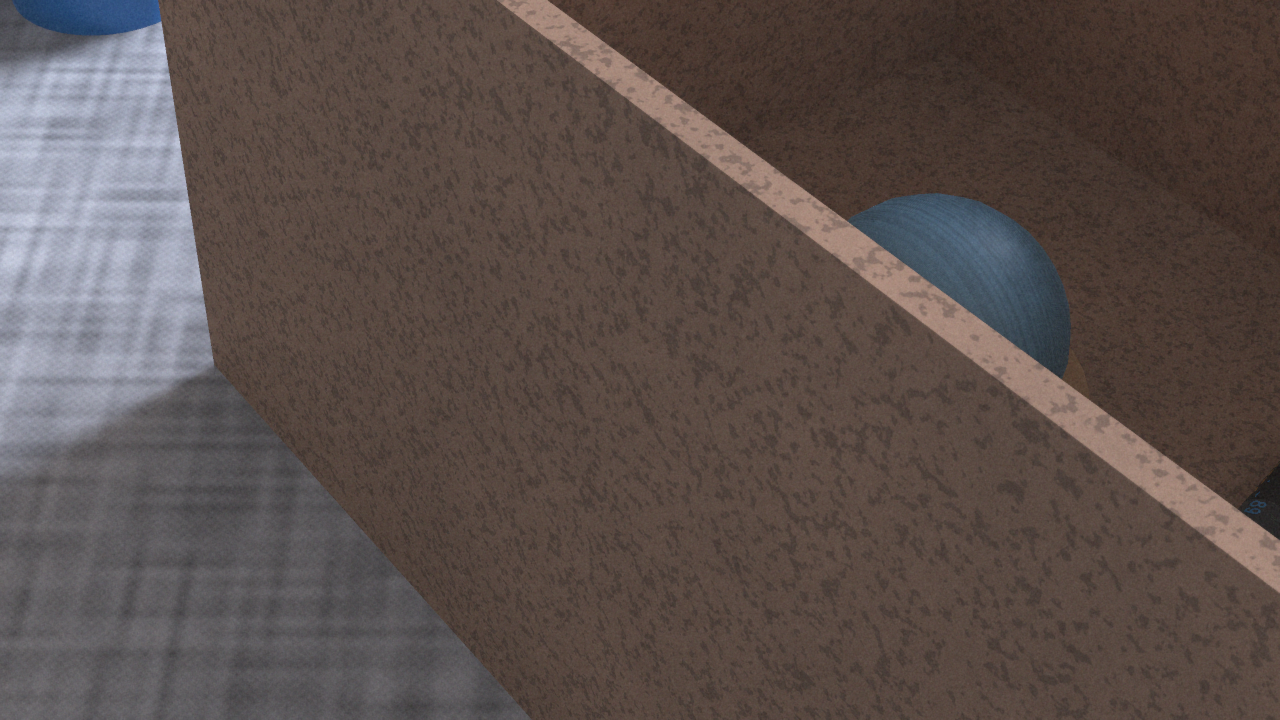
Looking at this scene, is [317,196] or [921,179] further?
[921,179]

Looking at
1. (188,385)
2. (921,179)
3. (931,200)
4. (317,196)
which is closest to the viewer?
(317,196)

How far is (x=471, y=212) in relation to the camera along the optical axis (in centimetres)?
33.1

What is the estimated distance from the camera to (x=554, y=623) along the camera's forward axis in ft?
1.223

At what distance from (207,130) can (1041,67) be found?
0.862ft

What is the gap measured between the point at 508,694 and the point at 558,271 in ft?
0.421

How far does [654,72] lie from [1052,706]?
297 mm

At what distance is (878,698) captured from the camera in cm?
28.5

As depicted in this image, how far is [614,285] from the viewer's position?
300mm

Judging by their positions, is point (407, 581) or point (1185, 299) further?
point (1185, 299)

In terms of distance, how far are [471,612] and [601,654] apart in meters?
0.054

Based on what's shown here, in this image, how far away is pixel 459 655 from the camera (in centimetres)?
41.5

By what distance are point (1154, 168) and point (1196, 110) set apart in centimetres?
2.6

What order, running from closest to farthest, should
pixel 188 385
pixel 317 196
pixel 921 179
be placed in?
pixel 317 196 → pixel 188 385 → pixel 921 179

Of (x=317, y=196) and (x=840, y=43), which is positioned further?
(x=840, y=43)

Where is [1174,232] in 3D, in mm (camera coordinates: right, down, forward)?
(149, -36, 532)

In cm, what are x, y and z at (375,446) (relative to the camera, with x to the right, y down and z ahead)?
(-5.7, 1.9, 41.3)

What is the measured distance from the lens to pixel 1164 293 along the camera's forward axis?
51.2 cm

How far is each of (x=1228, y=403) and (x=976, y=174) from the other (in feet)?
0.353

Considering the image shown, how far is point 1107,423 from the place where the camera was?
0.228 meters

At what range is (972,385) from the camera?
0.779ft

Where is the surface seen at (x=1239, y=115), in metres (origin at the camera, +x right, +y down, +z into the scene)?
(0.161, -0.066, 0.515)

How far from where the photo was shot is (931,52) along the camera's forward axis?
0.592 metres
